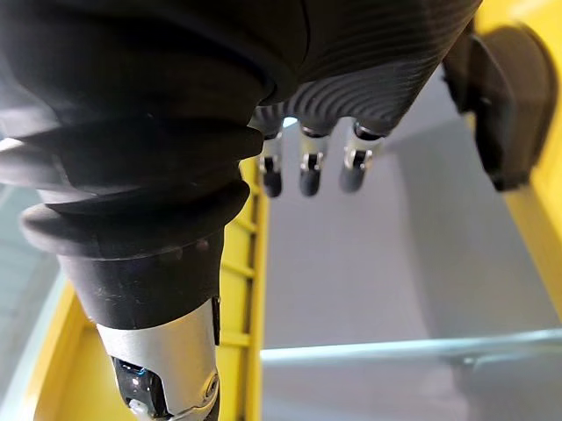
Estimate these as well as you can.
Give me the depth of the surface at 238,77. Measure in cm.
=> 5.4 centimeters
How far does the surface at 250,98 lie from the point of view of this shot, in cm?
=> 6.2 centimeters
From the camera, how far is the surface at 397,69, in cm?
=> 7.9 centimeters
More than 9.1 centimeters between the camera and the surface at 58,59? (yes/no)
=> no
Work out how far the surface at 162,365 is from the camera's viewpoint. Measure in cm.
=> 7.4 centimeters
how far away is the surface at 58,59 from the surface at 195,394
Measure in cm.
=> 8.8 centimeters
